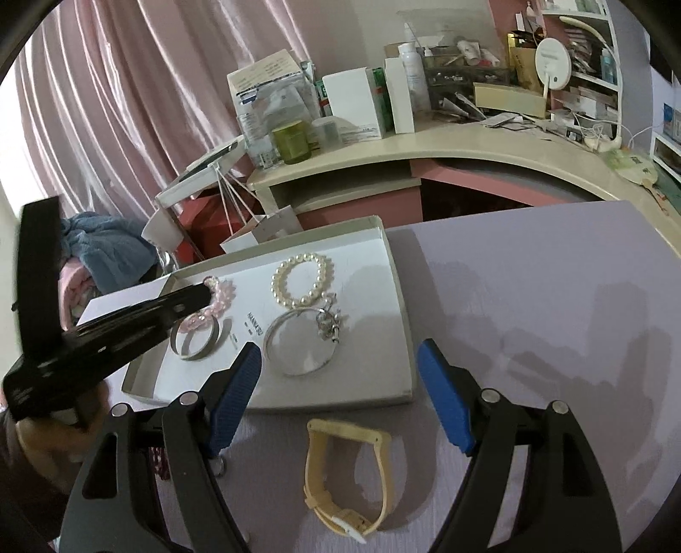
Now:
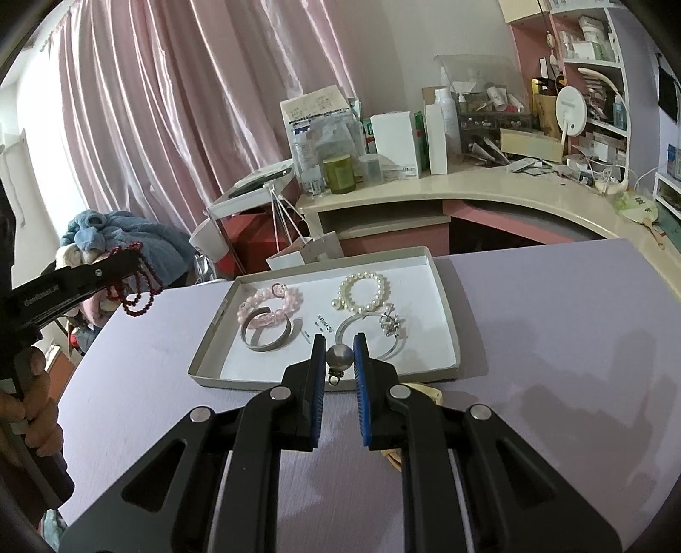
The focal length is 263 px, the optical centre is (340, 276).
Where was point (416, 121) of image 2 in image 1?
[375, 77]
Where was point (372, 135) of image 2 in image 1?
[326, 97]
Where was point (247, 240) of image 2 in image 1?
[201, 225]
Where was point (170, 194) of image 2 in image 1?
[130, 187]
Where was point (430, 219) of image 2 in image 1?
[398, 183]
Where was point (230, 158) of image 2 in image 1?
[184, 140]
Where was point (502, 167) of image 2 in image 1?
[478, 122]
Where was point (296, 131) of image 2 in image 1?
[244, 102]
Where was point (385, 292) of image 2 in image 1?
[326, 279]
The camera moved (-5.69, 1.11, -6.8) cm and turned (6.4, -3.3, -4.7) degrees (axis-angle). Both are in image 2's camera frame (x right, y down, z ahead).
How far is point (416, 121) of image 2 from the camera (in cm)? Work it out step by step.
In image 1: (375, 77)
Lens distortion: too large to triangulate
Estimated depth ≈ 59.5 cm
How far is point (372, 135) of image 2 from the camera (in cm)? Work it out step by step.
In image 1: (326, 97)
Lens distortion: too large to triangulate
Estimated depth ≈ 65.0 cm
